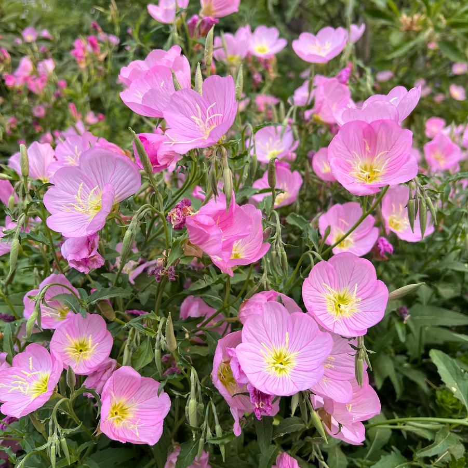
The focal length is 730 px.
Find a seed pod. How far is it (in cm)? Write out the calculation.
Position in the image: (199, 80)
Edges: (198, 62), (200, 95)
Size in pixels = sqrt((200 - 198)**2 + (95 - 62)**2) = 33 px
Actual size ~ 1.8 cm
Depth = focal length * actual size / size in pixels = 730 * 1.8 / 33 = 39.8 cm
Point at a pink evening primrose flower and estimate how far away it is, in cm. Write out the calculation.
Position in the image: (89, 191)
Edges: (50, 227), (128, 158)
Size in pixels = sqrt((128 - 50)**2 + (227 - 158)**2) = 104 px
Actual size ~ 5.7 cm
Depth = focal length * actual size / size in pixels = 730 * 5.7 / 104 = 40.0 cm
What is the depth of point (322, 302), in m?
0.396
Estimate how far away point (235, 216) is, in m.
0.386
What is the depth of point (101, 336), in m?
0.402
